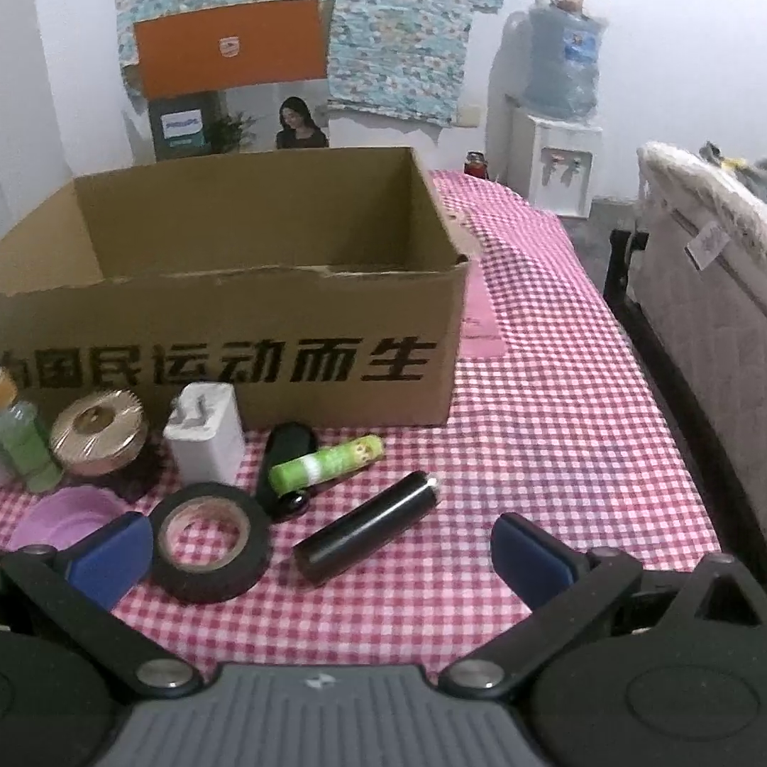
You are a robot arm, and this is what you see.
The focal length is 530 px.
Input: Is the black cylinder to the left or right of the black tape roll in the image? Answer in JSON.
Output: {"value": "right"}
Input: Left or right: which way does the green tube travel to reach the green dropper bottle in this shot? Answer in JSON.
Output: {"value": "left"}
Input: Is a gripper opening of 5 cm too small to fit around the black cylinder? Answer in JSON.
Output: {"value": false}
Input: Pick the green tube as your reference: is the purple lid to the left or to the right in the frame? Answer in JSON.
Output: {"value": "left"}
